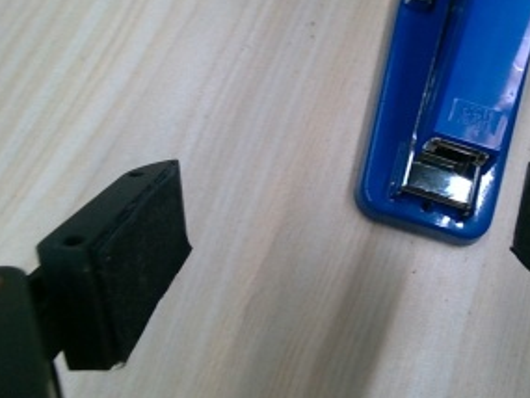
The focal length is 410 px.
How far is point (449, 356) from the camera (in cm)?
13.8
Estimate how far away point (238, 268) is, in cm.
14.2
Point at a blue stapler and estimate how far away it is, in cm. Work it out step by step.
Location: (473, 0)
Endpoints: (385, 70), (518, 104)
Apparent size = √((518 - 385)² + (104 - 70)²) = 137 px
Real size ≈ 5.0 cm
Distance from the camera = focal length · real size / apparent size = 410 · 5.0 / 137 = 15.0 cm
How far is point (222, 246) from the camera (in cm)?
14.3
